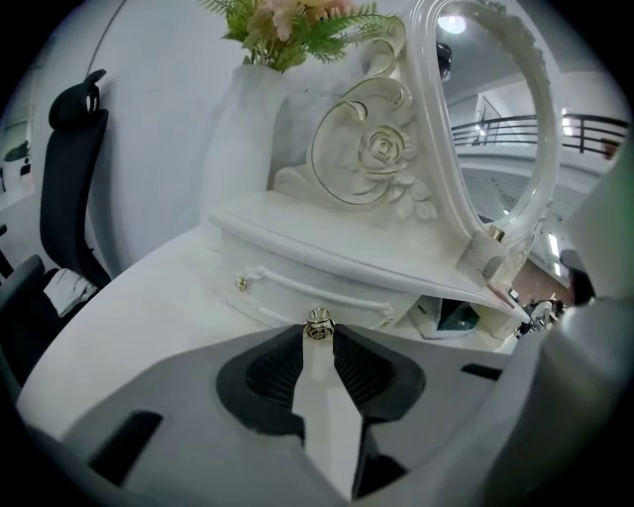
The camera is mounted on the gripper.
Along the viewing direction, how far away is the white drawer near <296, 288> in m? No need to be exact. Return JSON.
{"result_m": 0.12}

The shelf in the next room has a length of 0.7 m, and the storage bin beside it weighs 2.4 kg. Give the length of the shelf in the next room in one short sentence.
The shelf in the next room is 0.7 m long.

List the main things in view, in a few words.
Oval mirror, drawer, vase, flowers, table, black chair

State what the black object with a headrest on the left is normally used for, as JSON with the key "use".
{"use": "sitting"}

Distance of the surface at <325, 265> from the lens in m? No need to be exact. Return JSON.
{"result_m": 0.09}

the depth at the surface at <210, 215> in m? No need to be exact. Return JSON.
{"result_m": 0.09}

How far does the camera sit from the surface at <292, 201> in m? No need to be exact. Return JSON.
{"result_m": 0.19}

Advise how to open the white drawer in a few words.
Grip the knob and pull gently

